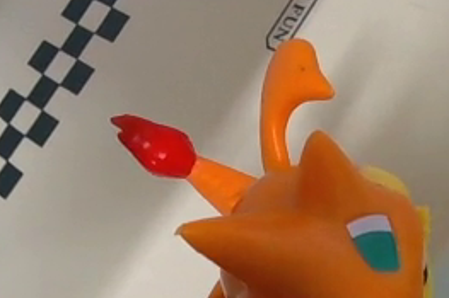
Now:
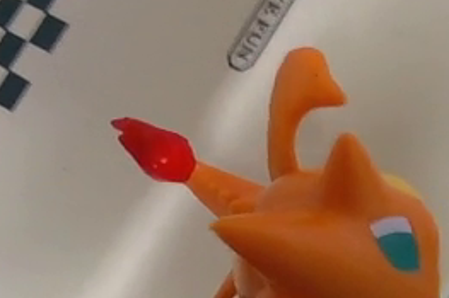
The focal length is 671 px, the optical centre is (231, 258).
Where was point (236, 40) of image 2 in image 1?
[273, 23]
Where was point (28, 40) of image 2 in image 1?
[94, 32]
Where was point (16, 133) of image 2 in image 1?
[80, 114]
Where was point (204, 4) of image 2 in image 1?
out of view
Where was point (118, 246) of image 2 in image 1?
[160, 211]
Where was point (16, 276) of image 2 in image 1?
[72, 239]
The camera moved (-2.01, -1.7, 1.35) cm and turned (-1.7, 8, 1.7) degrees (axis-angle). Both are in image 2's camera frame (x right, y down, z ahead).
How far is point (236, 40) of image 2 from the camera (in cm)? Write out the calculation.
Match in image 1: (273, 23)
Lens distortion: small
Without the rotation = (273, 23) rotated by (1.7, -8, -1.7) degrees = (172, 0)
Disparity in x = 172 - 236 = -64 px
Pixels from centre = 172 - 231 = -59 px
Depth = (focal length * move right - pixels from centre * move ahead) / disparity = (671 * (-2.01) - (-59) * 1.35) / (-64) = (-1348.71 - (-79.65)) / (-64) = -1269.06 / (-64) = 19.8 cm
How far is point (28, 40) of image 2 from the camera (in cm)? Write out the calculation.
Match in image 1: (94, 32)
Lens distortion: small
Without the rotation = (94, 32) rotated by (1.7, -8, -1.7) degrees = (-17, 6)
Disparity in x = -17 - 28 = -45 px
Pixels from centre = -17 - 231 = -248 px
Depth = (focal length * move right - pixels from centre * move ahead) / disparity = (671 * (-2.01) - (-248) * 1.35) / (-45) = (-1348.71 - (-334.8)) / (-45) = -1013.91 / (-45) = 22.5 cm
